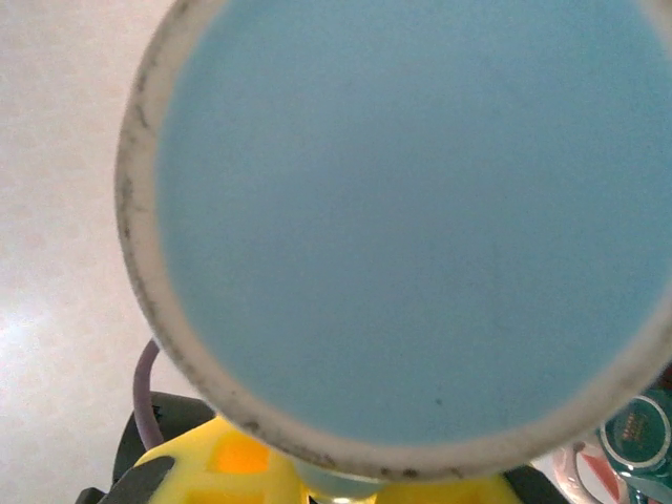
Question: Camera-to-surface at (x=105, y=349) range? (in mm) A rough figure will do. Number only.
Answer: 644

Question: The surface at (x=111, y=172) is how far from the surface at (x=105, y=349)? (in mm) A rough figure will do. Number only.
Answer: 278

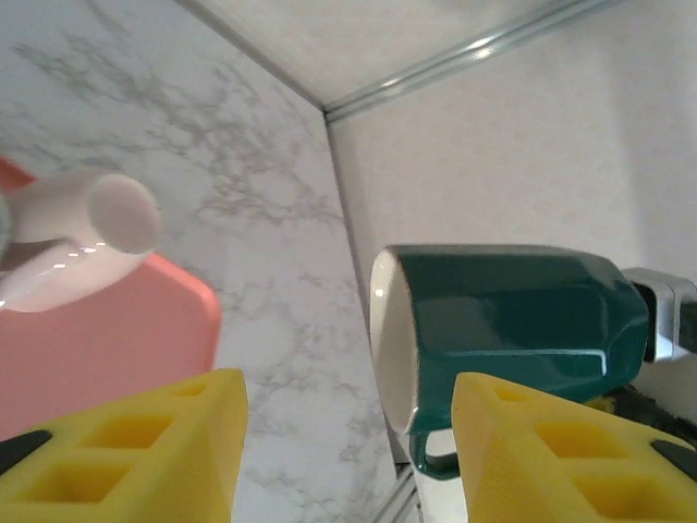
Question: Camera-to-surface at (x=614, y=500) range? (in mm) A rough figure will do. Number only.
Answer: 59

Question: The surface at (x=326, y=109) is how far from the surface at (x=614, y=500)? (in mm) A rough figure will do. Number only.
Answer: 917

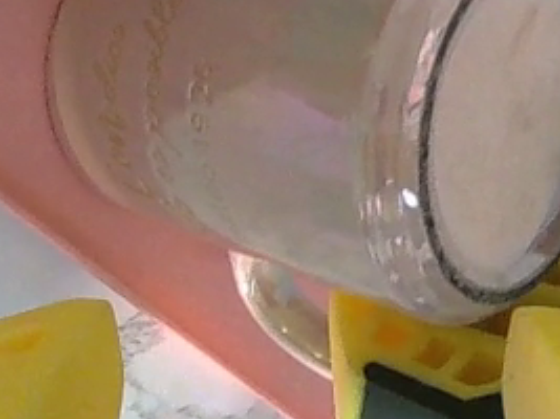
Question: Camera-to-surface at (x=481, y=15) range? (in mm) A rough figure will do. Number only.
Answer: 136

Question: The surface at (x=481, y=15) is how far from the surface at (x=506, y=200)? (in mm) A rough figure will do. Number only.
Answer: 37

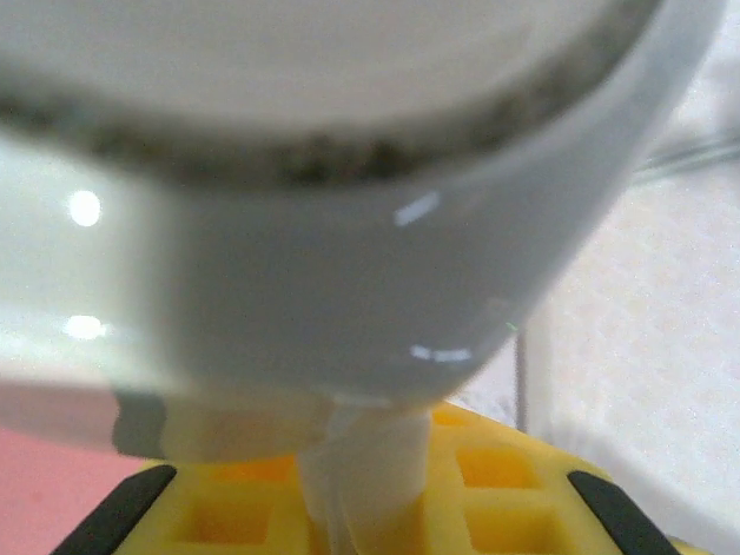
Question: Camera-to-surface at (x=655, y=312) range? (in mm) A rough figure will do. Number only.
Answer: 666

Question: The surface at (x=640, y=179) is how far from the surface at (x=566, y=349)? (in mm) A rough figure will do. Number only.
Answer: 292

